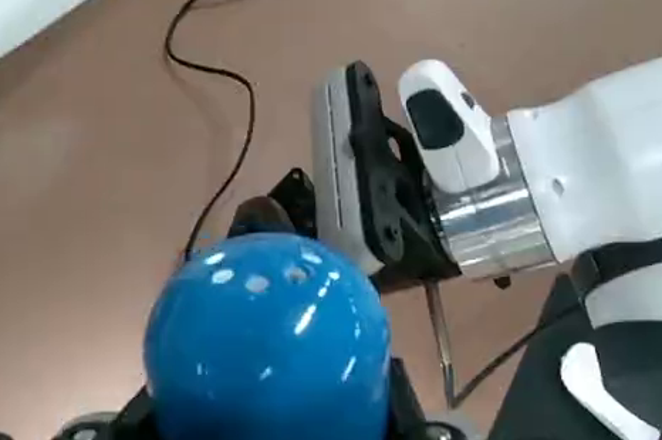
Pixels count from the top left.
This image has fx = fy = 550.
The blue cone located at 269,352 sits 0.054 m from the gripper's fingertips.
